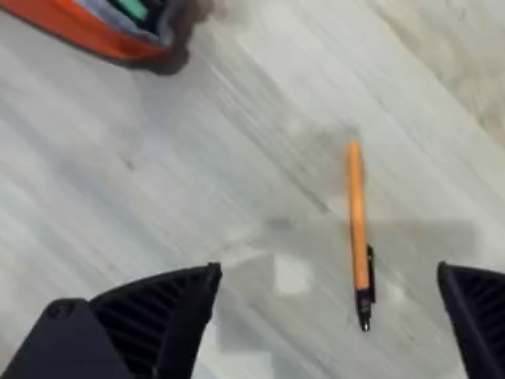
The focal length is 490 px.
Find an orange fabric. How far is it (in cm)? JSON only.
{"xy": [72, 20], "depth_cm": 31.2}
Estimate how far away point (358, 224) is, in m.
0.368
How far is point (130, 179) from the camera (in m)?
0.359
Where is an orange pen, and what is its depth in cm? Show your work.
Pixel: (361, 249)
Edge pixels: (354, 140), (368, 331)
Size in the image = √((368 − 354)² + (331 − 140)²) = 192 px
Actual size ≈ 14.6 cm
Depth = focal length × actual size / size in the image = 490 × 14.6 / 192 = 37.3 cm
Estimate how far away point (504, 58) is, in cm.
38.1
